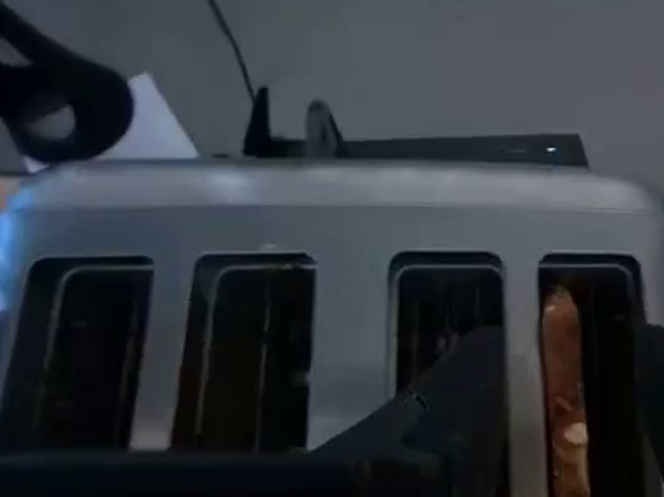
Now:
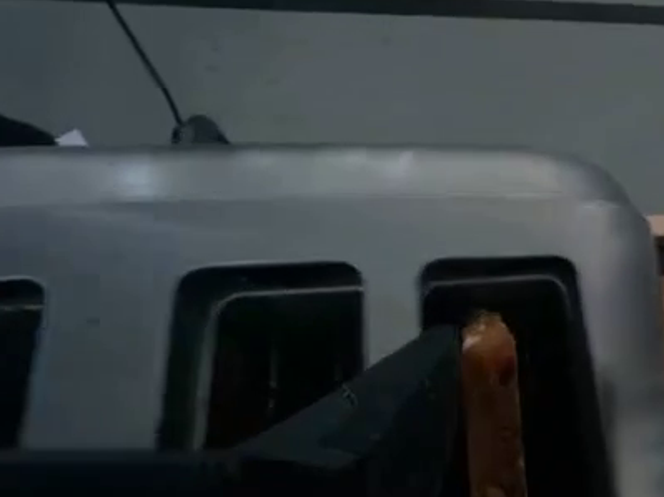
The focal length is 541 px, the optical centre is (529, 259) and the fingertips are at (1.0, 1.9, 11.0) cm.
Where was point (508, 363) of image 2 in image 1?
[573, 324]
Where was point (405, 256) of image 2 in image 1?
[530, 250]
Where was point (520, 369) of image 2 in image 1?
[582, 328]
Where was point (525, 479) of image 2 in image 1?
[582, 396]
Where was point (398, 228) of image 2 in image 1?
[524, 230]
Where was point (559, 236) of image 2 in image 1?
[628, 241]
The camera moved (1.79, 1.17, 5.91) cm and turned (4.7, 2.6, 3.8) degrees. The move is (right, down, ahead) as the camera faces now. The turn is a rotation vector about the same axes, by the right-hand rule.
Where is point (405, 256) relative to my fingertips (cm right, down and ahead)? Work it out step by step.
Same point in image 1: (530, 250)
Lens distortion: small
Corrected for the turn = (530, 250) rotated by (-4.7, -2.6, -3.8) degrees = (506, 295)
Shift in x = 506 - 405 = 101 px
Pixels from centre = 506 - 529 = -23 px
Depth = (focal length * move right - pixels from centre * move ahead) / shift = (541 * 1.79 - (-23) * 5.91) / 101 = (968.39 - (-135.93)) / 101 = 1104.32 / 101 = 10.9 cm
Right of the camera = (x - centre x) * depth / focal length = (405 - 529) * 10.9 / 541 = -2.5 cm
Down from the camera = (y - centre y) * depth / focal length = (256 - 259) * 10.9 / 541 = -0.1 cm
From the fingertips = (right, down, depth) - fingertips = (-2.5, -0.1, 10.9) - (1.0, 1.9, 11.0) = (-3.5, -2.0, -0.1) cm
Would closing now pinch that exact spot? no
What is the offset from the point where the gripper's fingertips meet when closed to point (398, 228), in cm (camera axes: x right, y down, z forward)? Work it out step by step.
Same point in image 1: (524, 230)
Lens distortion: small
Corrected for the turn = (524, 230) rotated by (-4.7, -2.6, -3.8) degrees = (499, 276)
Shift in x = 499 - 398 = 101 px
Pixels from centre = 499 - 529 = -30 px
Depth = (focal length * move right - pixels from centre * move ahead) / shift = (541 * 1.79 - (-30) * 5.91) / 101 = (968.39 - (-177.3)) / 101 = 1145.69 / 101 = 11.3 cm
Right of the camera = (x - centre x) * depth / focal length = (398 - 529) * 11.3 / 541 = -2.7 cm
Down from the camera = (y - centre y) * depth / focal length = (228 - 259) * 11.3 / 541 = -0.6 cm
From the fingertips = (right, down, depth) - fingertips = (-2.7, -0.6, 11.3) - (1.0, 1.9, 11.0) = (-3.7, -2.5, 0.3) cm
Would closing now pinch that exact spot? no
